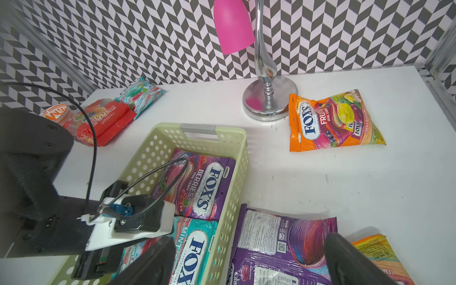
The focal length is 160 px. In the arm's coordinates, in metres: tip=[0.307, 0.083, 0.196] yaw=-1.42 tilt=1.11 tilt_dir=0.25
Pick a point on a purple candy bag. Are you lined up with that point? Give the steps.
Purple candy bag: at (277, 253)
Where the gripper would land if it went straight down: (266, 262)
Error right in the image ~ 0.019 m
Error up in the image ~ 0.009 m
Image right, in the arm's axes = (cos(yaw), sin(yaw)) = (cos(-1.42), sin(-1.42)) = (0.150, -0.989)
Image up, in the arm's axes = (-sin(yaw), cos(yaw)) = (0.989, 0.150)
Move = error right * image right + error up * image up = 0.019 * (0.150, -0.989) + 0.009 * (0.989, 0.150) = (0.012, -0.017) m
Target = tip + move = (0.307, 0.083) + (0.012, -0.017) = (0.319, 0.066) m
Distance to move = sqrt(0.012**2 + (-0.017)**2) = 0.021 m
Lined up (within 0.02 m)? 0.021 >= 0.02, so no
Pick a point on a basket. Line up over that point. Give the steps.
Basket: at (205, 139)
Where the gripper would land if it went straight down: (266, 262)
Error right in the image ~ -0.106 m
Error up in the image ~ 0.198 m
Image right, in the arm's axes = (cos(yaw), sin(yaw)) = (cos(-1.42), sin(-1.42)) = (0.150, -0.989)
Image up, in the arm's axes = (-sin(yaw), cos(yaw)) = (0.989, 0.150)
Move = error right * image right + error up * image up = -0.106 * (0.150, -0.989) + 0.198 * (0.989, 0.150) = (0.180, 0.135) m
Target = tip + move = (0.307, 0.083) + (0.180, 0.135) = (0.487, 0.218) m
Distance to move = sqrt(0.180**2 + 0.135**2) = 0.225 m
Lined up before moving (within 0.02 m)? 0.225 >= 0.02, so no
